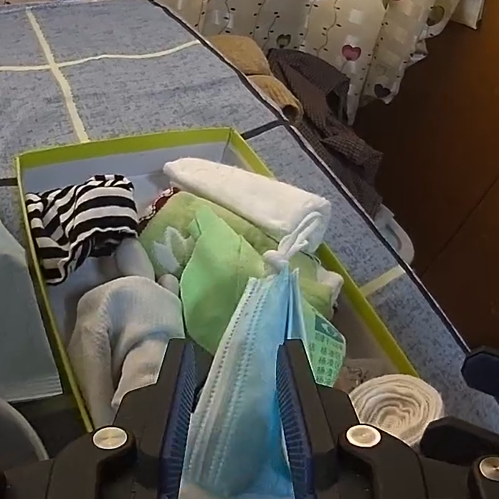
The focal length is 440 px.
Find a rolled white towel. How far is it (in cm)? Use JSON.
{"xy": [249, 191], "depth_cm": 24.9}
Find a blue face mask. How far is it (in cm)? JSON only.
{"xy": [245, 391], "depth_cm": 13.8}
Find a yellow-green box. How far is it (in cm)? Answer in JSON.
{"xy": [120, 147], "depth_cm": 27.3}
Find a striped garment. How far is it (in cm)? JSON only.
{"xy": [84, 219], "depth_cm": 19.0}
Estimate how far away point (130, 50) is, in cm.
42.1
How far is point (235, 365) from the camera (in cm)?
14.2
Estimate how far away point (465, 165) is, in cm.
87.4
